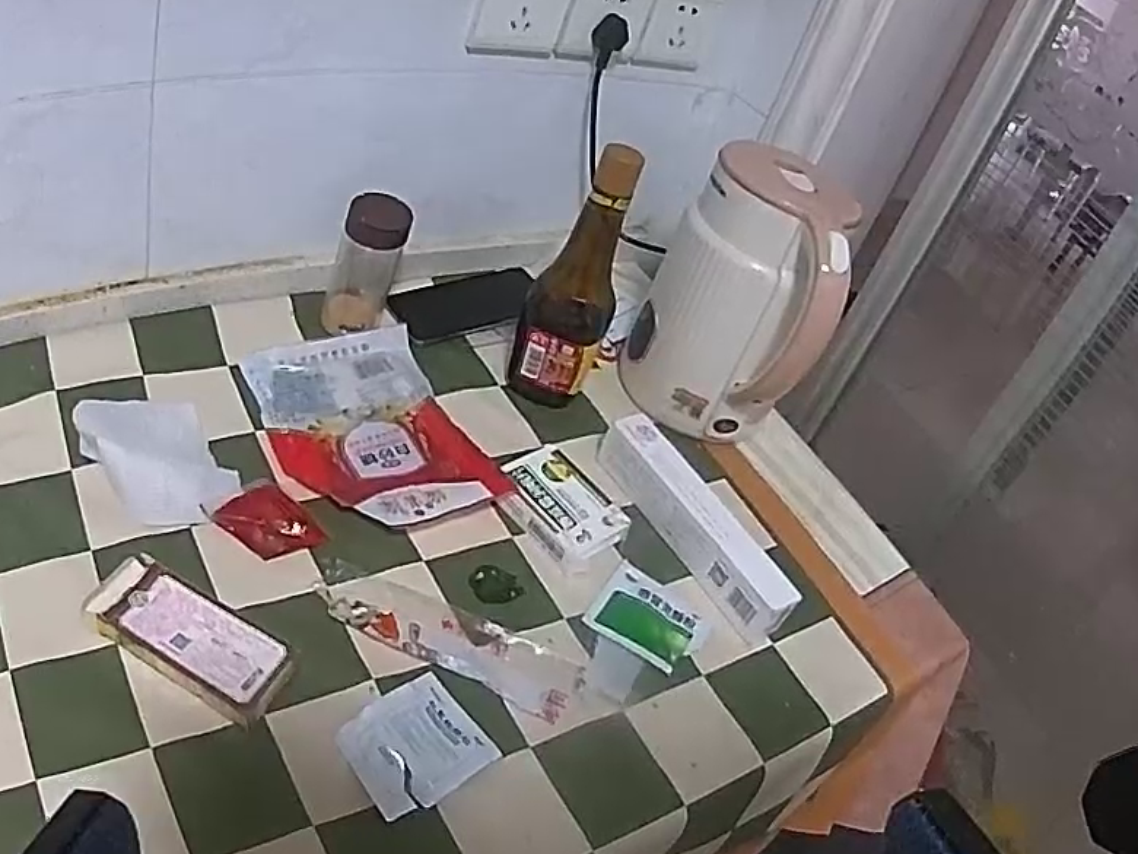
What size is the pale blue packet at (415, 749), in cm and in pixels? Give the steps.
Real size ≈ 7.5 cm
Endpoints: (376, 696), (449, 795)
Size in pixels = sqrt((449 - 376)^2 + (795 - 696)^2) = 123 px
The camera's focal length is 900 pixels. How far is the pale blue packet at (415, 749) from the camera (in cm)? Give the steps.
Distance from the camera = focal length * real size / size in pixels = 900 * 7.5 / 123 = 54.9 cm
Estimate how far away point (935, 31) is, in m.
0.687
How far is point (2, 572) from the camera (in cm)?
50.7
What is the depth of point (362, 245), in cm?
67.2
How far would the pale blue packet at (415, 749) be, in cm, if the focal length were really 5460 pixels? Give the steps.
Distance from the camera = focal length * real size / size in pixels = 5460 * 7.5 / 123 = 332.9 cm
